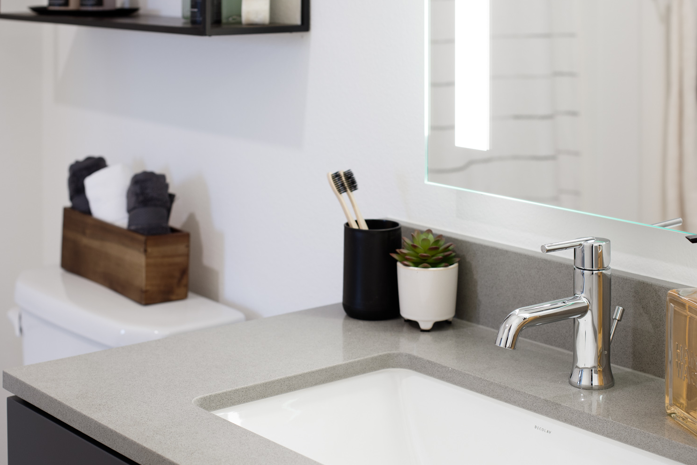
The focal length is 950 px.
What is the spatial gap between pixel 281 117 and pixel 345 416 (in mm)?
585

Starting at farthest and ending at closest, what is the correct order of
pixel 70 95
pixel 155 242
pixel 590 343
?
1. pixel 70 95
2. pixel 155 242
3. pixel 590 343

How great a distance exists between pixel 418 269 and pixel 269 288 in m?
0.44

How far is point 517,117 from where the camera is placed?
1179 mm

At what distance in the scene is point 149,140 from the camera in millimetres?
1822

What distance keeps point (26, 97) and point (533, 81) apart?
4.35 feet

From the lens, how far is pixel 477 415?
3.54 feet

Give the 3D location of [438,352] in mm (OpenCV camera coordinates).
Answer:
(111, 148, 1170)

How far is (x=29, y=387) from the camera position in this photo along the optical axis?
1.04 m

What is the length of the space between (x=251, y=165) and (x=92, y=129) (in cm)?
53

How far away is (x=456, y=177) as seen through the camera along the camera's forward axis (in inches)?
49.2

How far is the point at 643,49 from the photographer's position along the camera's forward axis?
104cm

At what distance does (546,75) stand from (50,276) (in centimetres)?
104

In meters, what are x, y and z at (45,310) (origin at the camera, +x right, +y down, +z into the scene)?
(-0.53, 0.14, 1.65)

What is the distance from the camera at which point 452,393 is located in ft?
3.64

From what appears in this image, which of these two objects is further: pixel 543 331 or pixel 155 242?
pixel 155 242

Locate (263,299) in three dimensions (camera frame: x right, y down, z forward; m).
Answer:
(-0.14, 0.11, 1.61)

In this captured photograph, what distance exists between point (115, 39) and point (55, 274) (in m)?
0.48

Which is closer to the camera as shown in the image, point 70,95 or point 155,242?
point 155,242

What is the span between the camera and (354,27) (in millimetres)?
1381

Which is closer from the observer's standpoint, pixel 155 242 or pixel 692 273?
pixel 692 273

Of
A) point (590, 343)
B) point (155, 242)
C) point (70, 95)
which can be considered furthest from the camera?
point (70, 95)

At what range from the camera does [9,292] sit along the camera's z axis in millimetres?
2135
